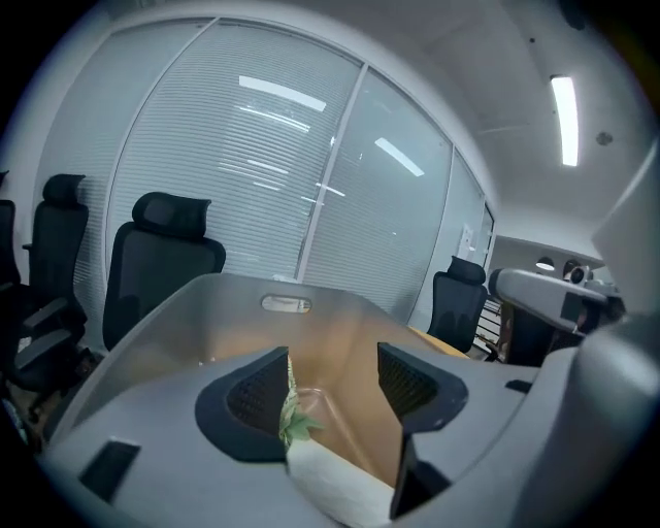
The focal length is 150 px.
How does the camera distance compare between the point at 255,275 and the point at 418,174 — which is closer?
the point at 255,275

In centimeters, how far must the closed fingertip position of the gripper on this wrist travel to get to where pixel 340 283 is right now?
79.9

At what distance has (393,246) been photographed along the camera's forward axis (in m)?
1.00

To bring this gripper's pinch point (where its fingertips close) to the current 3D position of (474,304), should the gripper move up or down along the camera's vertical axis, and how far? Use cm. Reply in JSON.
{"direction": "down", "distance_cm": 23.8}

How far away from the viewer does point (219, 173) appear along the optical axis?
20.60 inches

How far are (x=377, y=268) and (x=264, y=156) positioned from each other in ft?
2.92

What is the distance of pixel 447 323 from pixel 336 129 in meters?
1.39

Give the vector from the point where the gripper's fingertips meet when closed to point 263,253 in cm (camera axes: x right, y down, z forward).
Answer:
(-32.4, -11.2, 58.5)

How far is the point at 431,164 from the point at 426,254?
2.401 ft

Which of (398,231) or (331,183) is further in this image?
(398,231)

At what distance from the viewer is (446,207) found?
1148 mm

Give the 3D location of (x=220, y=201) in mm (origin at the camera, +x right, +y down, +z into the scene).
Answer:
(-474, -275, 558)

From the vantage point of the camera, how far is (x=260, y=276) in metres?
0.71

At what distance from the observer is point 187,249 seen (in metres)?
0.42

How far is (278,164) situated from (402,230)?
0.85 m

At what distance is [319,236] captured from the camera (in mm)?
785

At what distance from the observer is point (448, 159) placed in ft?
3.44

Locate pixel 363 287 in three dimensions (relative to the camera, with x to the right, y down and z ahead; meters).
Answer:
(0.209, 0.139, 0.985)

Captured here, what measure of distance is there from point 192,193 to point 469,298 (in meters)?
1.75

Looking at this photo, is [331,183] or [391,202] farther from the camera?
[391,202]

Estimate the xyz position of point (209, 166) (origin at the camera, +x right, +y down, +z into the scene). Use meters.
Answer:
(-0.515, -0.422, 0.497)

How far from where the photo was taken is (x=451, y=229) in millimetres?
1255

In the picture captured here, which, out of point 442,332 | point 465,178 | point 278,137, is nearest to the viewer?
point 278,137

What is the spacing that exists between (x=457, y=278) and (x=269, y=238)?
124.7 cm

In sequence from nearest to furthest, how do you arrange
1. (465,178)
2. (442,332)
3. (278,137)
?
1. (278,137)
2. (442,332)
3. (465,178)

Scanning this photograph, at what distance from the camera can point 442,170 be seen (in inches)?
41.20

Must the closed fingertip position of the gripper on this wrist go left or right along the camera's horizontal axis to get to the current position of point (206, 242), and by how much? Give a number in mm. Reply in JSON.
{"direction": "left", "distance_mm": 437}
